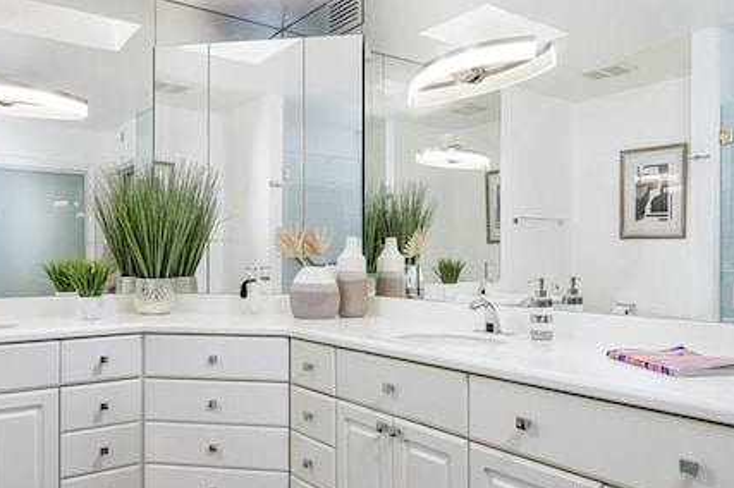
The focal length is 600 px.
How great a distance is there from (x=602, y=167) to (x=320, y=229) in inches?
58.7

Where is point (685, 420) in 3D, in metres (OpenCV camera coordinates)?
(0.60, 0.34, 1.15)

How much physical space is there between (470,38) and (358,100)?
0.74m

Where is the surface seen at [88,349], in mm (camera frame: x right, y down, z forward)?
(-1102, 418, 2281)

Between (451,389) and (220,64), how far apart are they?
226 centimetres

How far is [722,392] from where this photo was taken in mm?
1157

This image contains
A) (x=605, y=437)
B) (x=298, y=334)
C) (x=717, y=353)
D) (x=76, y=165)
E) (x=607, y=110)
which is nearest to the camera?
(x=605, y=437)

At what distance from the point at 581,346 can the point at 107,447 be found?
6.01 feet

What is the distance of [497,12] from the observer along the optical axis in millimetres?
2300

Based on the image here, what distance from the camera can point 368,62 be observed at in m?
2.96

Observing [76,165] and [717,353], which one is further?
[76,165]

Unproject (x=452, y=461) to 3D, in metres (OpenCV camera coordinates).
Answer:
(0.24, 0.60, 1.62)

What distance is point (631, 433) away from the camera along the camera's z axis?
48.6 inches

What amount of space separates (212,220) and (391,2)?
1.34m

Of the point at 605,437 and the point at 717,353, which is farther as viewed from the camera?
the point at 717,353

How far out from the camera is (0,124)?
105 inches

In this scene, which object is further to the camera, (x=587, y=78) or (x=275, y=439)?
(x=275, y=439)

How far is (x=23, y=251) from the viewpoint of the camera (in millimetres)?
2673

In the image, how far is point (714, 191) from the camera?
1636 mm

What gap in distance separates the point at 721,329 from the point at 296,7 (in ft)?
8.44

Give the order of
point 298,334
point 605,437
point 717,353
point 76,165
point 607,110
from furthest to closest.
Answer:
point 76,165
point 298,334
point 607,110
point 717,353
point 605,437

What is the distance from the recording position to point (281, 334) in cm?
235

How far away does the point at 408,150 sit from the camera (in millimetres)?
2714
